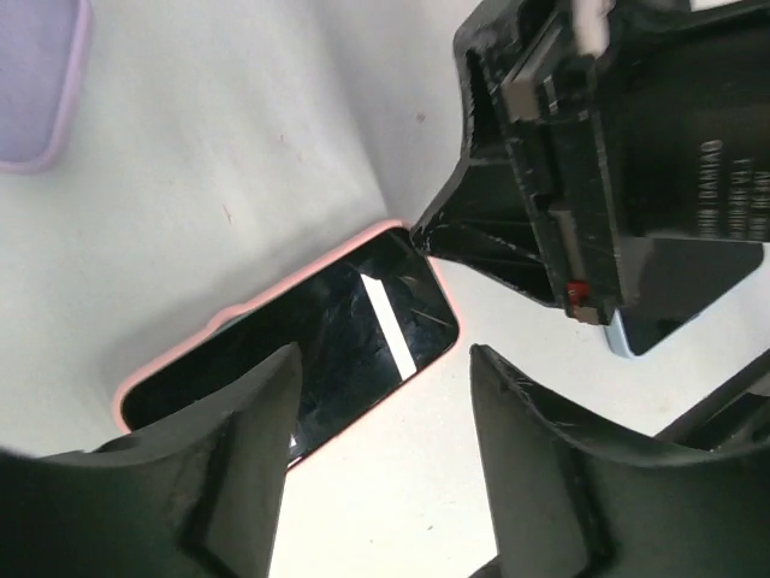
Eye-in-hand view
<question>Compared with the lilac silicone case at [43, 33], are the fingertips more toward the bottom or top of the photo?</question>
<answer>bottom</answer>
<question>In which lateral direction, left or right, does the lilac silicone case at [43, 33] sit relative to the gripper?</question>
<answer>left</answer>
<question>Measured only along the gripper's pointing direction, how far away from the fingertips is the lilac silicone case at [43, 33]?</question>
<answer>10.3 cm</answer>
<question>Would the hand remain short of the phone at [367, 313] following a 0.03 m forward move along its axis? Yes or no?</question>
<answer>yes</answer>
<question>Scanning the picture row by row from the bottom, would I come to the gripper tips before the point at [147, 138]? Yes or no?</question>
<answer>yes</answer>
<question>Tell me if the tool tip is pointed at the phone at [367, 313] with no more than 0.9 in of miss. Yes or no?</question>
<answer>no</answer>
